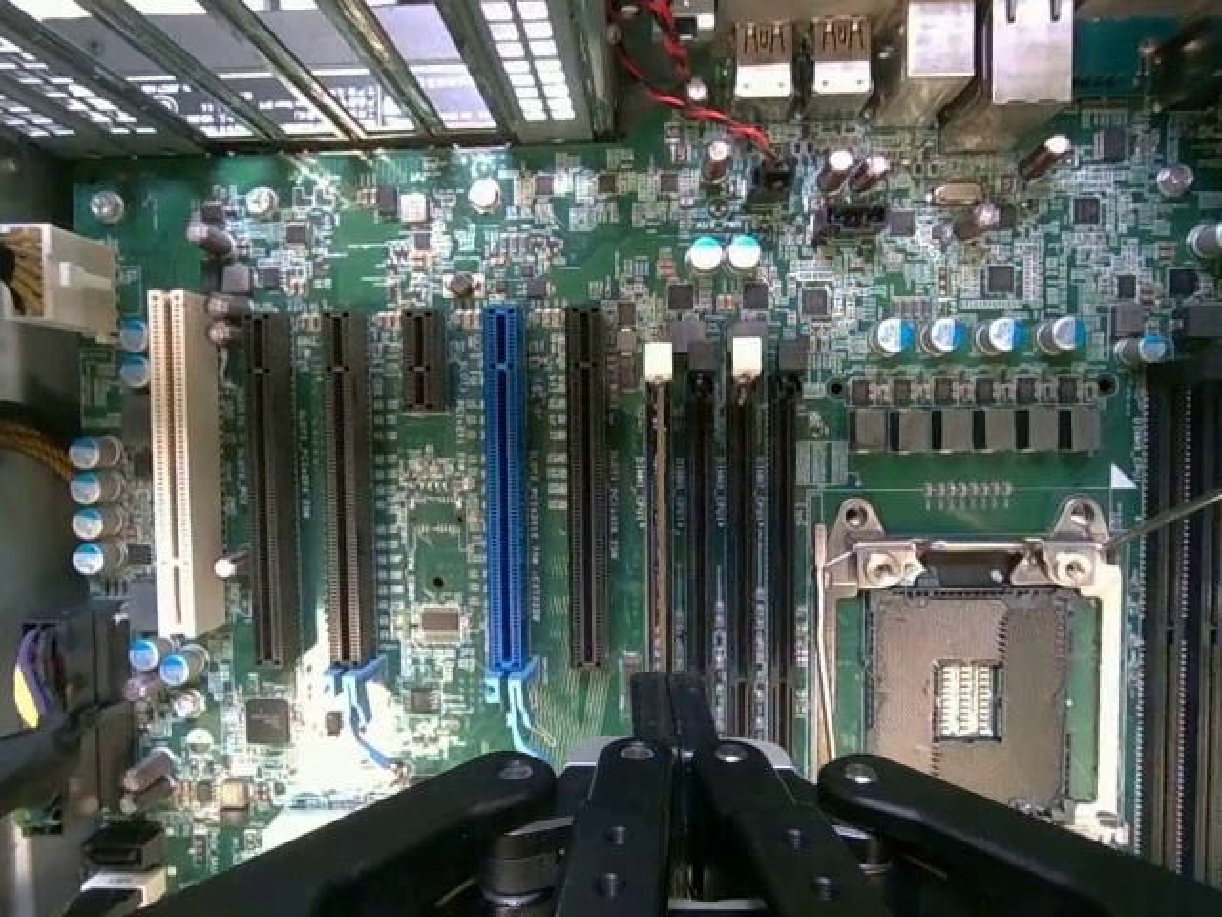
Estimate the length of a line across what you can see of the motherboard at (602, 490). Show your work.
Real size: about 27.0 cm
Edge pixels: (83, 513), (1144, 468)
Apparent size = sqrt((1144 - 83)^2 + (513 - 468)^2) = 1062 px
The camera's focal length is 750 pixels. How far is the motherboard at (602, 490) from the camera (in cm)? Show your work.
Distance = focal length * real size / apparent size = 750 * 27.0 / 1062 = 19.1 cm
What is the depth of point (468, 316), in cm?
19.3
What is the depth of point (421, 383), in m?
0.190
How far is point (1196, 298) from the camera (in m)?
0.184
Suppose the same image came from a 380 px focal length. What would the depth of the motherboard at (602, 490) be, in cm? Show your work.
Distance = focal length * real size / apparent size = 380 * 27.0 / 1062 = 9.7 cm
